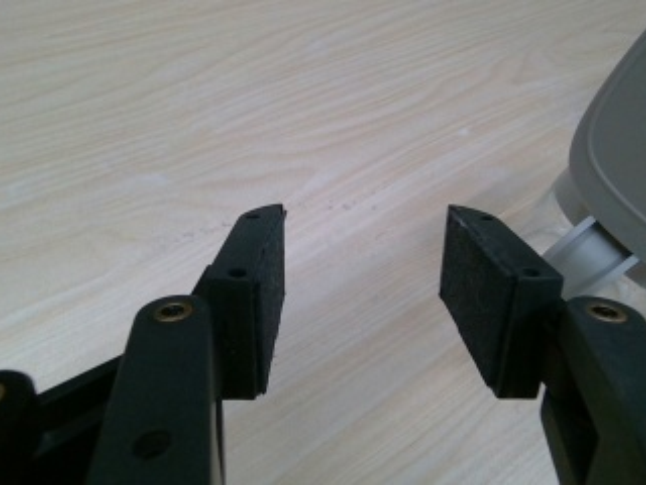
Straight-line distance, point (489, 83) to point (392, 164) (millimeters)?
133 millimeters
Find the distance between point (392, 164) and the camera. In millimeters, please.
283 millimeters
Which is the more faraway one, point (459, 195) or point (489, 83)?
point (489, 83)
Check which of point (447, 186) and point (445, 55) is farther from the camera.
point (445, 55)
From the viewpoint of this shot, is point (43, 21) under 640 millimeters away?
yes
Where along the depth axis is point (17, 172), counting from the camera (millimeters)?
242 millimeters
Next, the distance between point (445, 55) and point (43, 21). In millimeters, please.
300 millimeters
